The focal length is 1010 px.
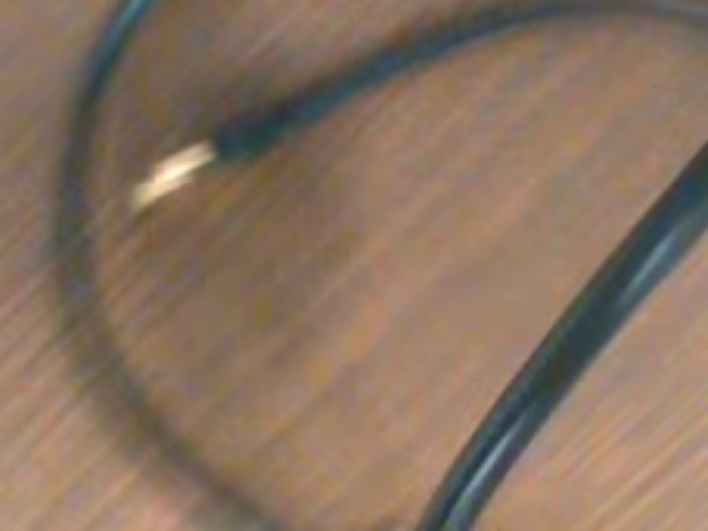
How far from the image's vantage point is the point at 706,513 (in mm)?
214

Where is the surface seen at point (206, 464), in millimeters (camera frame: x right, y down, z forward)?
(-34, 47, 247)

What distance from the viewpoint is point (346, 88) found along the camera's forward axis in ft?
0.792

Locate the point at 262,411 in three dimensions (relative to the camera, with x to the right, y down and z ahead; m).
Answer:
(-0.020, 0.035, 0.244)

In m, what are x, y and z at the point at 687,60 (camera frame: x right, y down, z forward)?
(0.075, -0.046, 0.219)

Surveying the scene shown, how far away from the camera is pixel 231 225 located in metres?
0.248

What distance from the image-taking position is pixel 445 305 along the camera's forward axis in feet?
0.764

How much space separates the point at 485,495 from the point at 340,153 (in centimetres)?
8.6

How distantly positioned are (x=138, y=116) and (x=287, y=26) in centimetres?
4.2

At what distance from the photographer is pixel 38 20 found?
0.861 ft

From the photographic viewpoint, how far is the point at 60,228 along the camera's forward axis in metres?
0.259

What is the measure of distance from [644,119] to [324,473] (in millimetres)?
110

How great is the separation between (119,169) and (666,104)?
0.424 feet

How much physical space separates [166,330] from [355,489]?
59 mm

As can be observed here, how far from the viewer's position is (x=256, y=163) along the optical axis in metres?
0.247

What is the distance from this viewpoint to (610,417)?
0.221 meters

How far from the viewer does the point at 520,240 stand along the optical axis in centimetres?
22.8

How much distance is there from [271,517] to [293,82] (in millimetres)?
102
